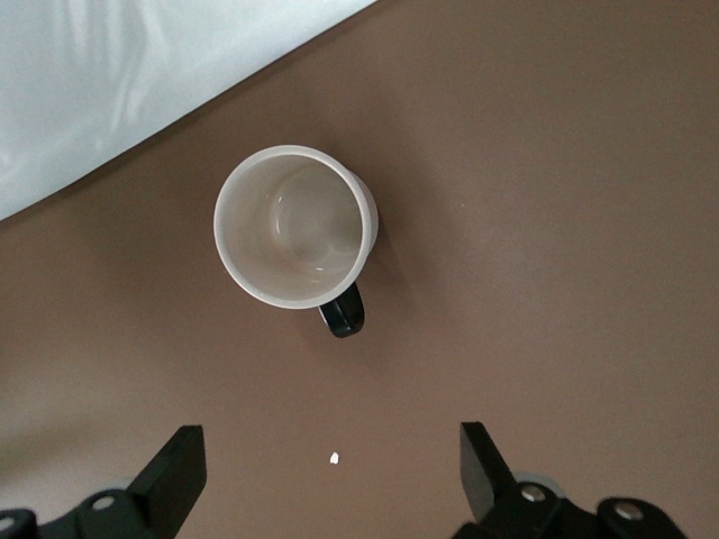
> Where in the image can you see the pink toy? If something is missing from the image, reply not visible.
not visible
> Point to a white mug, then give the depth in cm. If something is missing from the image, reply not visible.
(296, 227), 34.0cm
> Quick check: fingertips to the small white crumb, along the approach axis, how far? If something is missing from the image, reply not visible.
approximately 19.0cm
